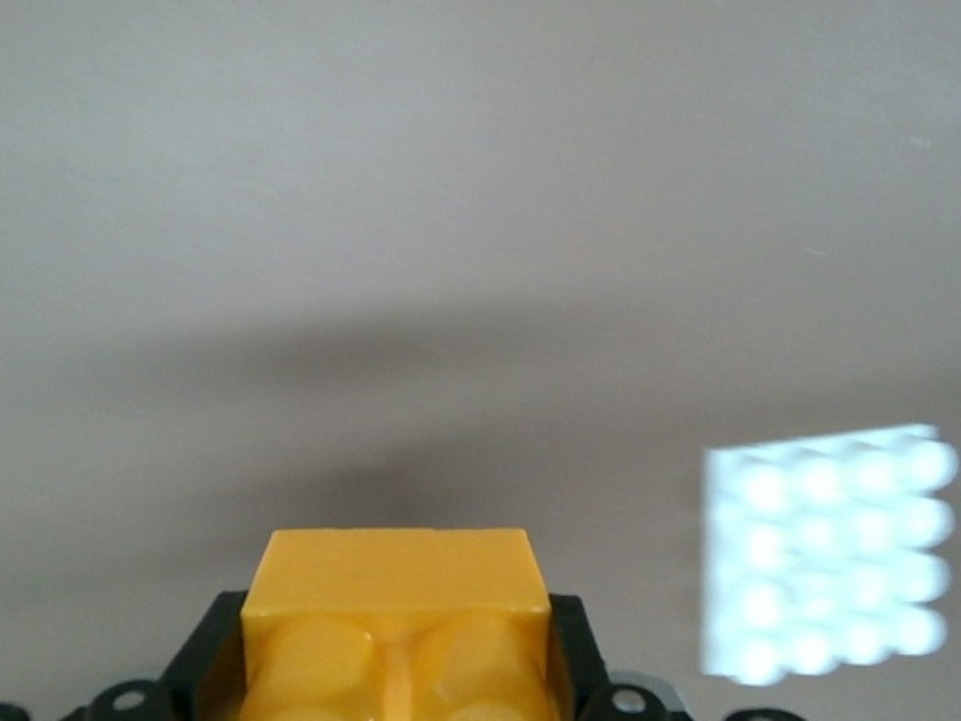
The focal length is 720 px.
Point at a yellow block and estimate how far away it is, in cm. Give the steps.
Position in the image: (379, 633)
Endpoints: (248, 660), (545, 660)
Size in the image = 545 − 248 = 297 px
Physical size ≈ 5.9 cm
Distance = focal length × physical size ÷ size in the image = 720 × 5.9 ÷ 297 = 14.3 cm
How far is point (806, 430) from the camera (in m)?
0.375
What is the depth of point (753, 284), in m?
0.355
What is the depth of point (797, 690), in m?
0.403
